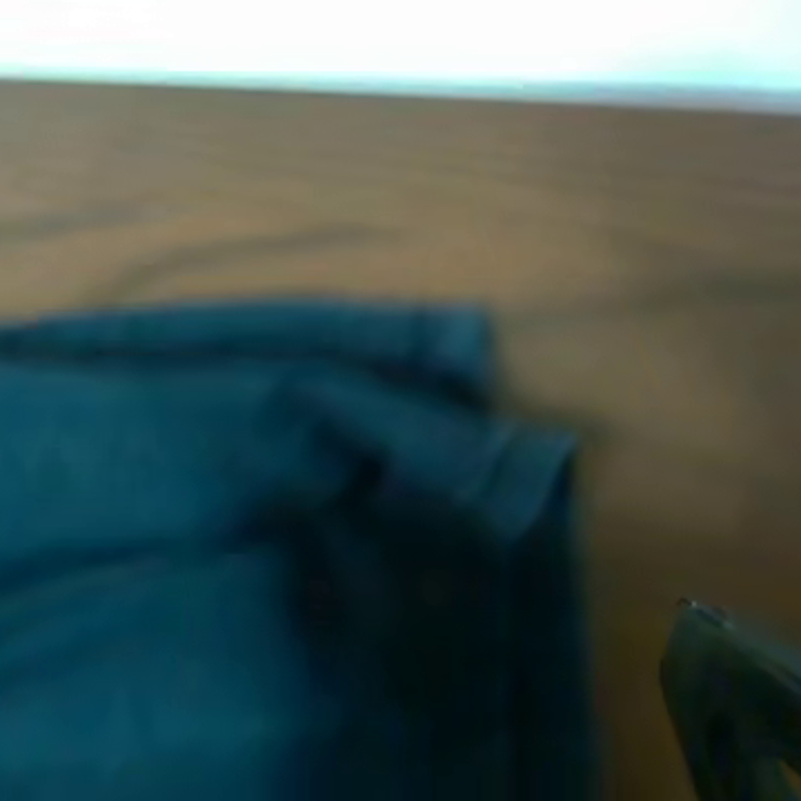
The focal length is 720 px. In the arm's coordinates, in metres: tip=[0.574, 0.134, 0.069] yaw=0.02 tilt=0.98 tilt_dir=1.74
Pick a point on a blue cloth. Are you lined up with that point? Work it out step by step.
Blue cloth: at (223, 512)
Where the gripper would land if lowered straight down: (378, 727)
Error right in the picture ≈ -0.039 m
Error up in the picture ≈ 0.053 m
Picture right, in the arm's axes = (cos(yaw), sin(yaw)) = (cos(0.02), sin(0.02)) = (1.000, 0.020)
Picture up, in the arm's axes = (-sin(yaw), cos(yaw)) = (-0.020, 1.000)
Move = error right · picture right + error up · picture up = -0.039 · (1.000, 0.020) + 0.053 · (-0.020, 1.000) = (-0.040, 0.052) m
Target = tip + move = (0.574, 0.134) + (-0.040, 0.052) = (0.534, 0.186) m
Distance to move = √((-0.040)² + 0.052²) = 0.066 m
Lined up (within 0.02 m)? 0.066 ≥ 0.02, so no
